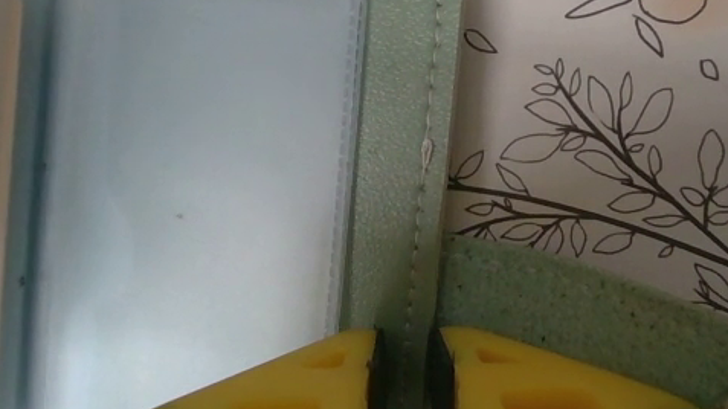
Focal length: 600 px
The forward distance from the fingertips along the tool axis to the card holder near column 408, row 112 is 1.1 cm.
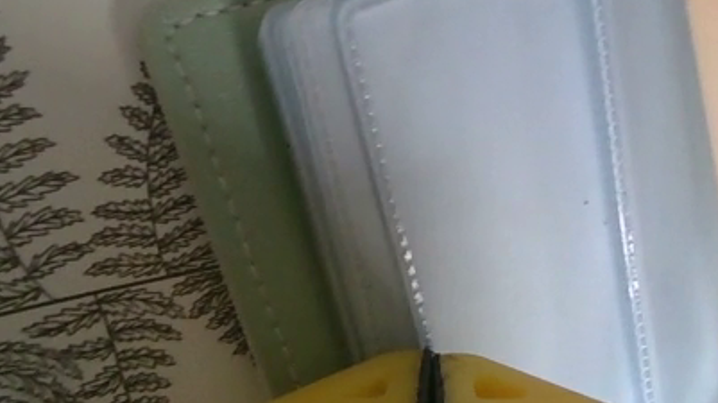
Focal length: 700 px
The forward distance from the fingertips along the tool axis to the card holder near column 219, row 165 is 0.6 cm.
